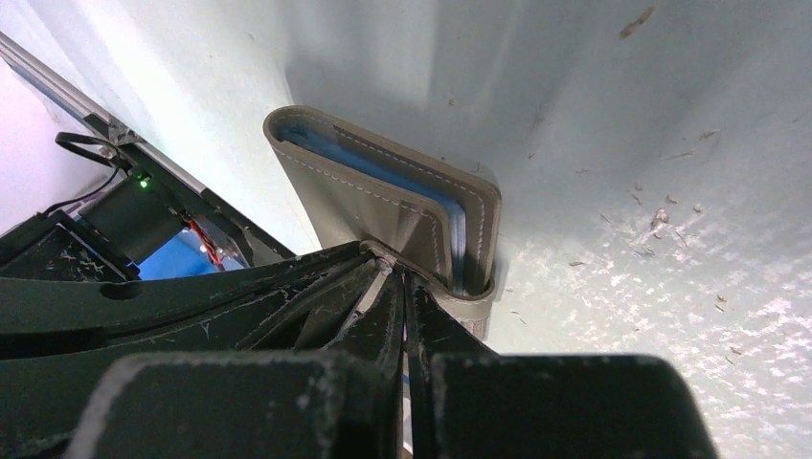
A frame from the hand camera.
By how much, and which way, is the wallet off to the side of the gripper? Answer: Left by 0.6 centimeters.
